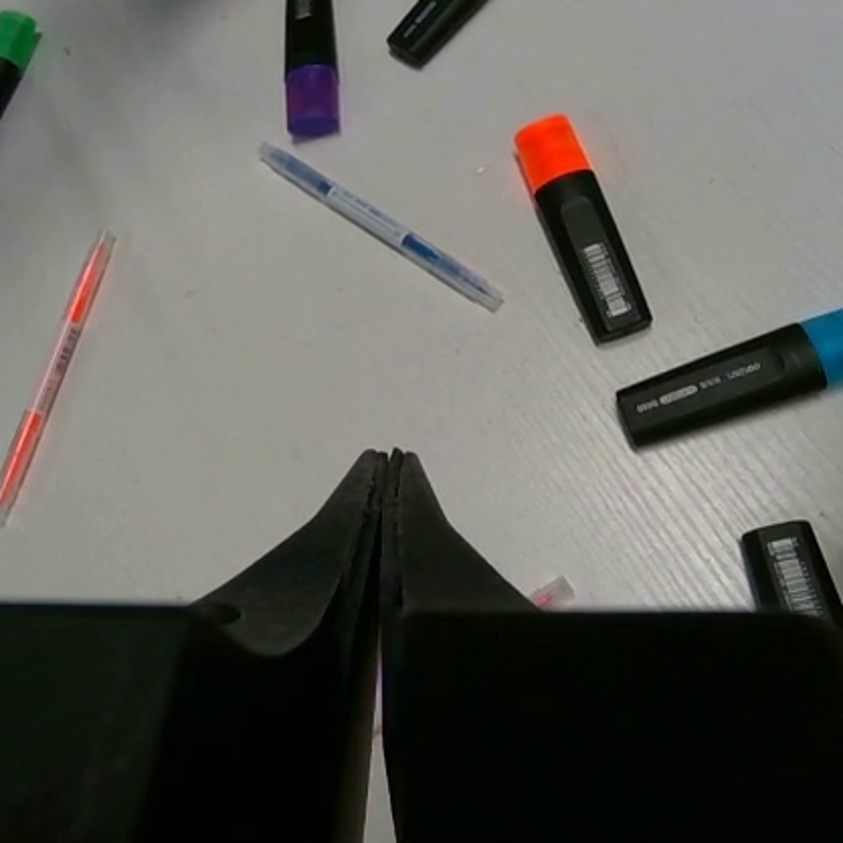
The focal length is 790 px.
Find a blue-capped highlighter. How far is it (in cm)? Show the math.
Pixel: (819, 352)
Edges: (753, 340), (772, 402)
Size in pixels = √((772 - 753)² + (402 - 340)²) = 65 px
True size ≈ 2.4 cm
Distance = focal length · true size / size in pixels = 790 · 2.4 / 65 = 29.2 cm
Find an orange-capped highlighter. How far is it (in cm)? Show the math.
Pixel: (577, 221)
Edges: (549, 242), (611, 216)
Size in pixels = √((611 - 549)² + (242 - 216)²) = 67 px
True size ≈ 2.7 cm
Distance = focal length · true size / size in pixels = 790 · 2.7 / 67 = 31.8 cm
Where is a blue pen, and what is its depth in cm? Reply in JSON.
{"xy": [286, 164], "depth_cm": 39.6}
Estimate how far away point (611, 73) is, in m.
0.37
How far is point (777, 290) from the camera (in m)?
0.32
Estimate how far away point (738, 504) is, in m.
0.29
